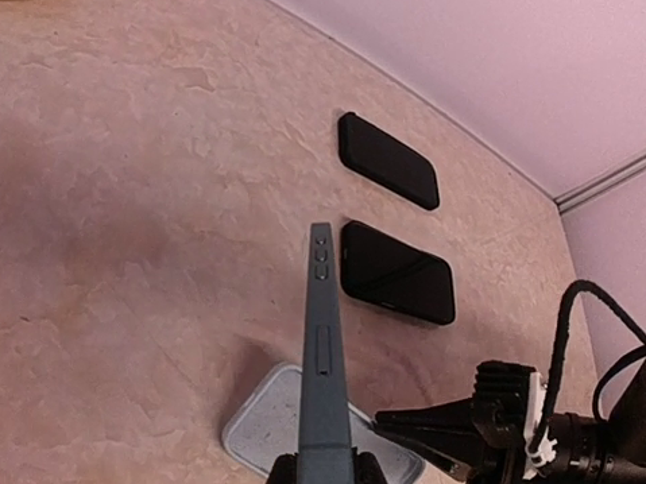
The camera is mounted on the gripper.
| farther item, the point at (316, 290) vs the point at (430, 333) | The point at (430, 333). |
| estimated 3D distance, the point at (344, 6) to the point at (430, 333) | 42.9cm. |
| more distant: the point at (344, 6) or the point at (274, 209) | The point at (344, 6). |
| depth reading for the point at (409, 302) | 45.5cm. |
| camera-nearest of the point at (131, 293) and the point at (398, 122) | The point at (131, 293). |
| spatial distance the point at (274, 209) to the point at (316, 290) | 29.4cm. |
